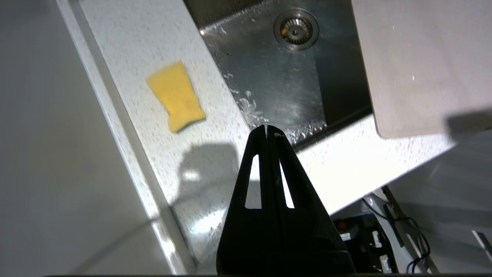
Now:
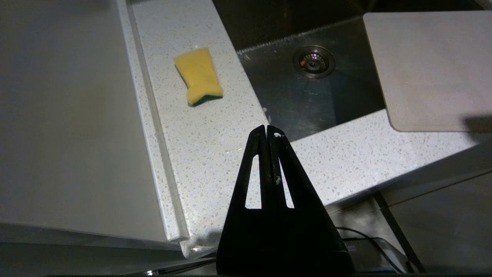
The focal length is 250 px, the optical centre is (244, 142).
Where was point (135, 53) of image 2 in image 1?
[99, 77]
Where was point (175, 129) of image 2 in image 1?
[162, 160]
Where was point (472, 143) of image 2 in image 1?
[452, 143]
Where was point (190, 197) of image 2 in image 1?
[190, 231]
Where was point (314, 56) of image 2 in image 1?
[296, 21]
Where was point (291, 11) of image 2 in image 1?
out of view
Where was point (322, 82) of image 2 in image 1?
[306, 55]
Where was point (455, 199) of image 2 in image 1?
hidden
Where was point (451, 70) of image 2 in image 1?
[440, 61]
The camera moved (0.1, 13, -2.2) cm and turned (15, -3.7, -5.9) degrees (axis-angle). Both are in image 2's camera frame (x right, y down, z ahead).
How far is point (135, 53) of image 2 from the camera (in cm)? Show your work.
Match in image 1: (99, 77)
Lens distortion: small
Corrected for the turn = (99, 77) rotated by (-15, 3.7, 5.9) degrees = (128, 132)
Disparity in y = 132 - 53 = 79 px
Pixels from centre = 132 - 142 = -10 px
Depth = (focal length * move down - pixels from centre * move ahead) / disparity = (250 * 13 - (-10) * (-2.2)) / 79 = (3250 - 22) / 79 = 3228 / 79 = 40.9 cm
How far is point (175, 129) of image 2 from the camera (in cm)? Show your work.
Match in image 1: (162, 160)
Lens distortion: small
Corrected for the turn = (162, 160) rotated by (-15, 3.7, 5.9) degrees = (171, 219)
Disparity in y = 219 - 129 = 90 px
Pixels from centre = 219 - 142 = 77 px
Depth = (focal length * move down - pixels from centre * move ahead) / disparity = (250 * 13 - 77 * (-2.2)) / 90 = (3250 - (-169.4)) / 90 = 3419.4 / 90 = 38.0 cm
